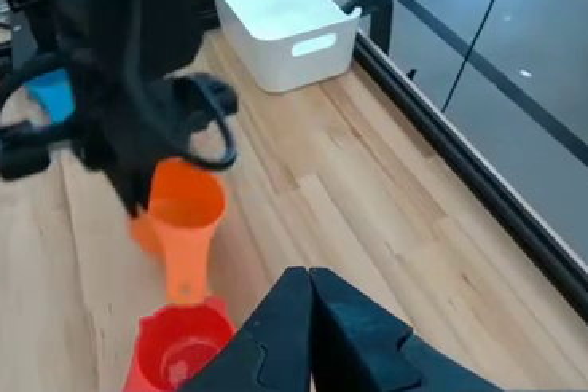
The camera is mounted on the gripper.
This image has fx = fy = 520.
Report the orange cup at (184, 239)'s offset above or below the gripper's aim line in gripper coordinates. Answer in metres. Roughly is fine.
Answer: down 0.12
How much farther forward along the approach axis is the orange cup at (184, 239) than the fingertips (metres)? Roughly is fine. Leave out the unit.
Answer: 0.27
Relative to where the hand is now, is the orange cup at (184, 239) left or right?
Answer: left
